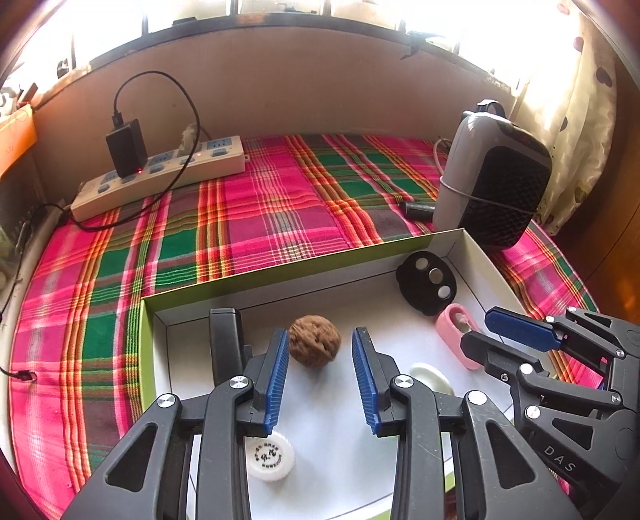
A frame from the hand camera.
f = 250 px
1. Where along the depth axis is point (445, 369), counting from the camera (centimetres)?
14.0 cm
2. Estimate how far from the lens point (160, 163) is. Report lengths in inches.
9.5 in
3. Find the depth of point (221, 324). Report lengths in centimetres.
12.0 cm
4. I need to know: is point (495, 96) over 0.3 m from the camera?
Yes
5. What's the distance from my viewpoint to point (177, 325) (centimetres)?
14.2 cm
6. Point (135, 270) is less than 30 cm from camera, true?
Yes
